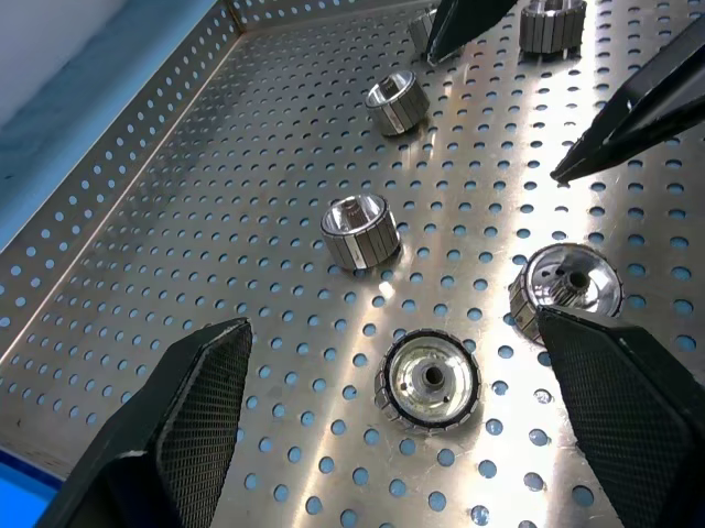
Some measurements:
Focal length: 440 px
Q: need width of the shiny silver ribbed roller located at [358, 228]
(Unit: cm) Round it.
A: 4
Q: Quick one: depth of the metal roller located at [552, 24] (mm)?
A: 266
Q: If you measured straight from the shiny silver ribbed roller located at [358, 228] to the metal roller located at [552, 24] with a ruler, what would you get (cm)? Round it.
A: 19
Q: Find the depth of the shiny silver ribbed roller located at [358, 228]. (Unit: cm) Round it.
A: 22
